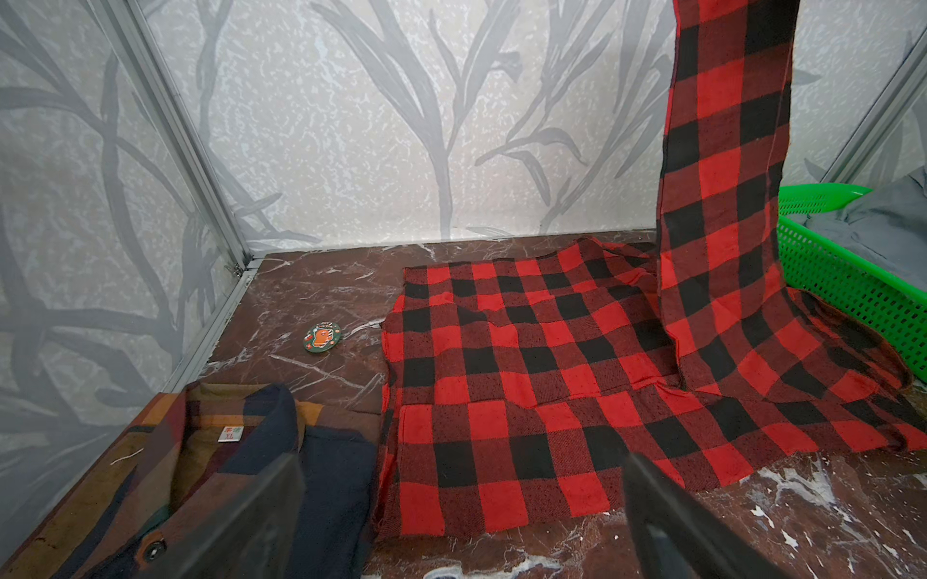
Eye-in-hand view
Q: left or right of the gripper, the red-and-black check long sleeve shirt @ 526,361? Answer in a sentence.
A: Relative to the gripper, the red-and-black check long sleeve shirt @ 526,361 is on the right.
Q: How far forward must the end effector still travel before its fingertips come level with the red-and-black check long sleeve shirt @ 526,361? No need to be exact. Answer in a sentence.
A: The approach depth from the fingertips to the red-and-black check long sleeve shirt @ 526,361 is about 27 centimetres.
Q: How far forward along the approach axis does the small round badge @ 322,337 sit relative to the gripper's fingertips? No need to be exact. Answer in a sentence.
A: The forward distance from the fingertips along the gripper's axis to the small round badge @ 322,337 is 31 centimetres.
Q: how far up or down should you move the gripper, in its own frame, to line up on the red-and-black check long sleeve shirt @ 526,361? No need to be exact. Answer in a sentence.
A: The TCP, moving up or down in the gripper's own frame to center on the red-and-black check long sleeve shirt @ 526,361, needs to go 17 centimetres down.
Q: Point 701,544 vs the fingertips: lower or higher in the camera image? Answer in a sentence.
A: In the camera image, point 701,544 appears lower than the fingertips.
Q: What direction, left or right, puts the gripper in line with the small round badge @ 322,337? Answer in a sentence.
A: To grasp the small round badge @ 322,337, the jaws have to slide left.
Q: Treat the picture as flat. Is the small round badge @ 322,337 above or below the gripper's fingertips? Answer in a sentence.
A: In the picture, the small round badge @ 322,337 is above the gripper's fingertips.
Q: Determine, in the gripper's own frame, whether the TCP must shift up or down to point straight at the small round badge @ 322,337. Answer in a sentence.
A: In the gripper's own frame, pointing straight at the small round badge @ 322,337 requires the gripper to move down.
